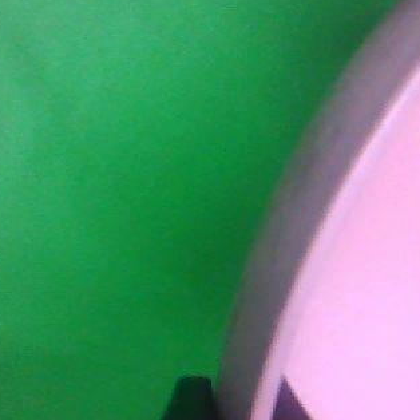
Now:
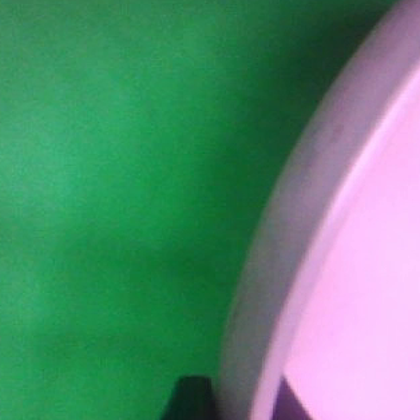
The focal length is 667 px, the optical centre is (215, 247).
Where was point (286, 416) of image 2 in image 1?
on the gripper
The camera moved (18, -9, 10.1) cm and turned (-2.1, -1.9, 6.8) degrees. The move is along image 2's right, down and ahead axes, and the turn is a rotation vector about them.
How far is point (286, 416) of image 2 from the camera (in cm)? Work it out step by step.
In image 1: it moves with the camera, so can't triangulate
Estimated depth ≈ 10.2 cm
